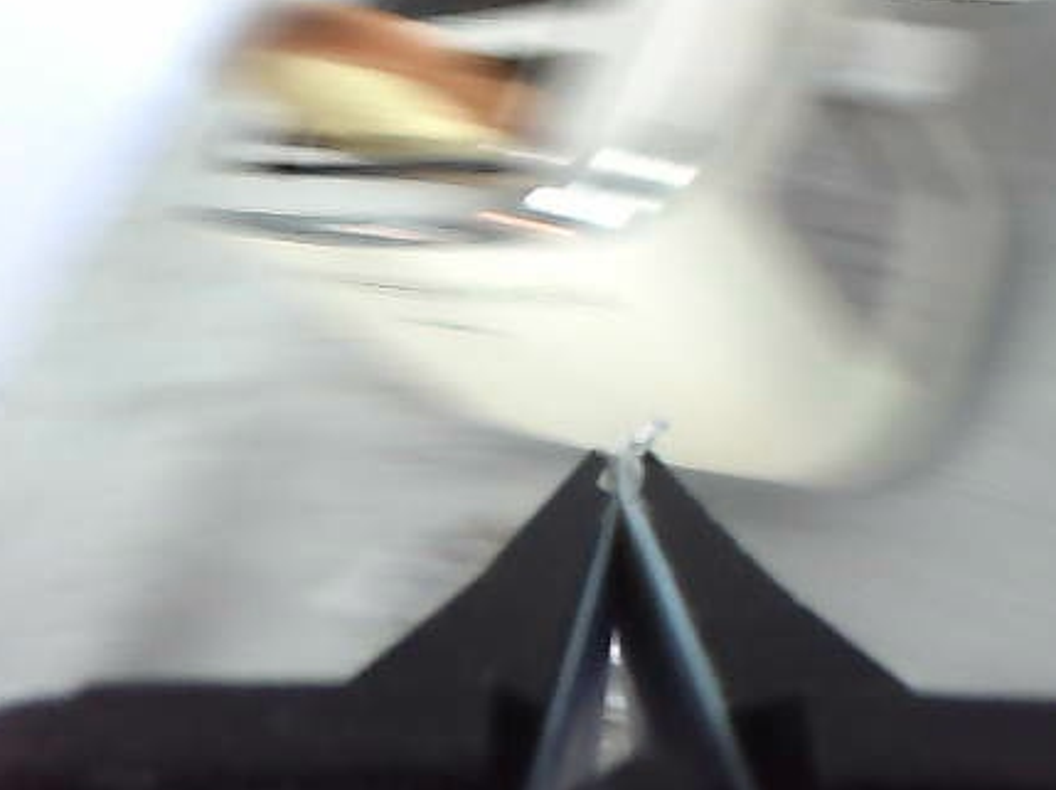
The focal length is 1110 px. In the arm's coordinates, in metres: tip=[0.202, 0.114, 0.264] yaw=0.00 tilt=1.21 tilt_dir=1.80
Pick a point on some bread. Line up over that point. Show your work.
Bread: pixel (380, 79)
Spot straight below the gripper: below the picture
Gap right in the picture ~ -0.116 m
Gap up in the picture ~ 0.205 m
Picture right, in the arm's axes = (cos(yaw), sin(yaw)) = (cos(0.00), sin(0.00)) = (1.000, 0.000)
Picture up, in the arm's axes = (-sin(yaw), cos(yaw)) = (0.000, 1.000)
Move = gap right * picture right + gap up * picture up = -0.116 * (1.000, 0.000) + 0.205 * (0.000, 1.000) = (-0.116, 0.205) m
New position = tip + move = (0.202, 0.114) + (-0.116, 0.205) = (0.086, 0.319) m
Length of the move = sqrt((-0.116)**2 + 0.205**2) = 0.236 m
Lined up before moving (within 0.02 m)? 0.236 >= 0.02, so no
